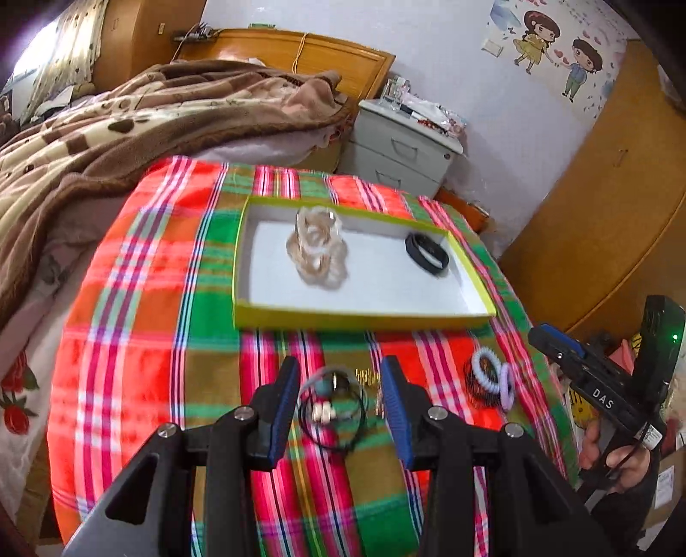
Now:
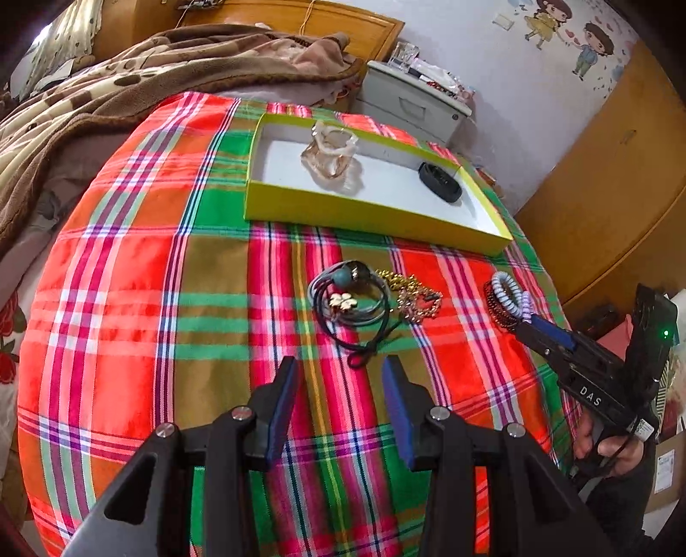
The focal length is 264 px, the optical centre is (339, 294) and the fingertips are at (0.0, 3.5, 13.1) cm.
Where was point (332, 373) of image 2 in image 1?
[315, 469]
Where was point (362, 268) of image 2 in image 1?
[341, 379]
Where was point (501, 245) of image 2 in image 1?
[485, 319]
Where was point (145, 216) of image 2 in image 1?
[143, 322]
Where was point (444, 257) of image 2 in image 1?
[425, 344]
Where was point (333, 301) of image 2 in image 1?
[315, 414]
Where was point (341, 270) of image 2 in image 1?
[323, 382]
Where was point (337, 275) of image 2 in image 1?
[319, 387]
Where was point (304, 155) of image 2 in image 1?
[289, 245]
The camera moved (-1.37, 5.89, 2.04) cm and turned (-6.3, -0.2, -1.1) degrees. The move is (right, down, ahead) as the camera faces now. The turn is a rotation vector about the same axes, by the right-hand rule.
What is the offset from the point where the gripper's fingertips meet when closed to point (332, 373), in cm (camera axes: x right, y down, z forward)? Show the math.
In image 1: (315, 469)
Lens distortion: too large to triangulate
Depth by eye ≈ 14.4 cm
Right of the camera = (x - centre x) · depth / focal length = (332 - 339) · 14.4 / 264 = -0.4 cm
Down from the camera = (y - centre y) · depth / focal length = (373 - 294) · 14.4 / 264 = 4.3 cm
From the fingertips = (right, down, depth) - fingertips = (-0.4, 4.3, 14.4) - (0.0, 3.5, 13.1) = (-0.4, 0.8, 1.3) cm
Between the fingers? maybe
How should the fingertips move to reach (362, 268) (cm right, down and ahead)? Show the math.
In image 1: (341, 379)
Lens distortion: small
Without the rotation = (341, 379) rotated by (6.3, 0.2, 1.1) degrees = (341, 348)
Shift in y = 348 - 268 = 80 px
Pixels from centre = 348 - 294 = 54 px
Depth = (focal length · move down - pixels from centre · move ahead) / shift = (264 · 5.89 - 54 · 2.04) / 80 = (1554.96 - 110.16) / 80 = 1444.8 / 80 = 18.1 cm
Right of the camera = (x - centre x) · depth / focal length = (362 - 339) · 18.1 / 264 = 1.6 cm
Down from the camera = (y - centre y) · depth / focal length = (268 - 294) · 18.1 / 264 = -1.8 cm
From the fingertips = (right, down, depth) - fingertips = (1.6, -1.8, 18.1) - (0.0, 3.5, 13.1) = (1.6, -5.3, 5.0) cm
Between the fingers? no
